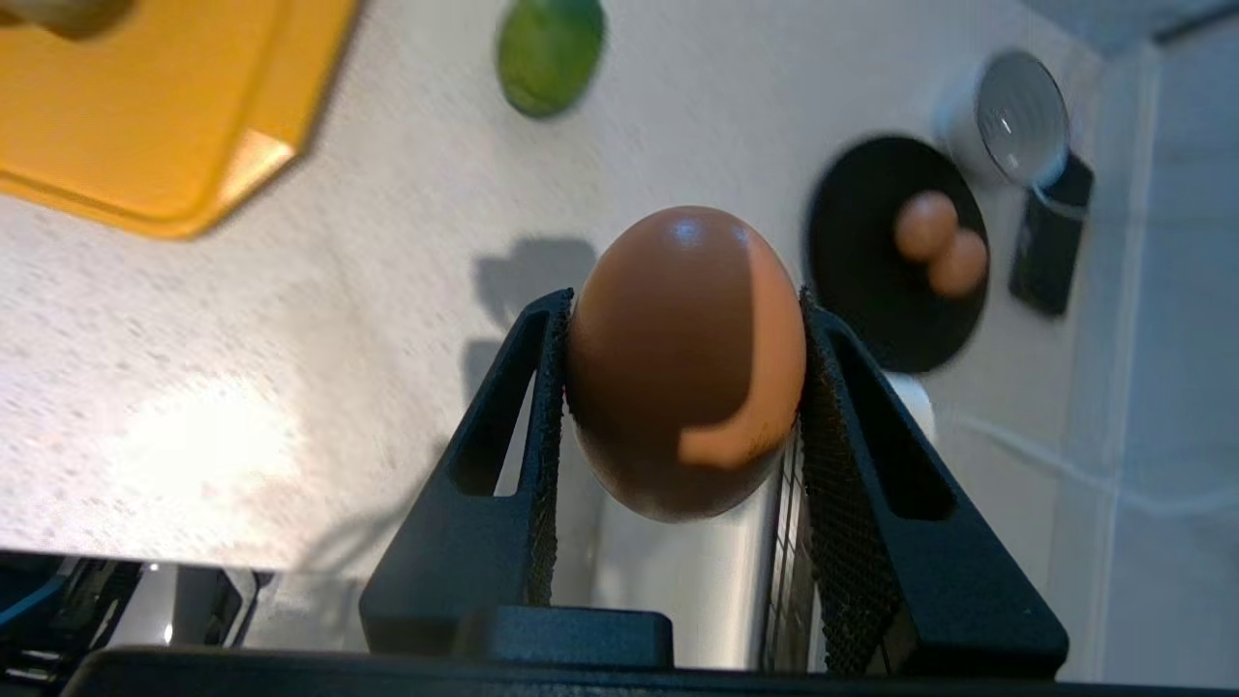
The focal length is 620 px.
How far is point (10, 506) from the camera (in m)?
0.299
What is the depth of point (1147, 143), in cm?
62.1
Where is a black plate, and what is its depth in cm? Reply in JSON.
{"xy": [914, 325], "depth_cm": 51.9}
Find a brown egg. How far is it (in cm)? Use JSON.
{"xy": [685, 327], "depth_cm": 9.4}
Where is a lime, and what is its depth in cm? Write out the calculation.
Pixel: (553, 30)
Edges: (498, 59), (598, 59)
Span in pixels = 598 - 498 = 100 px
Physical span ≈ 6.0 cm
Distance from the camera = focal length * physical span / span in pixels = 620 * 6.0 / 100 = 37.2 cm
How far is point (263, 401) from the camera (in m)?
0.343
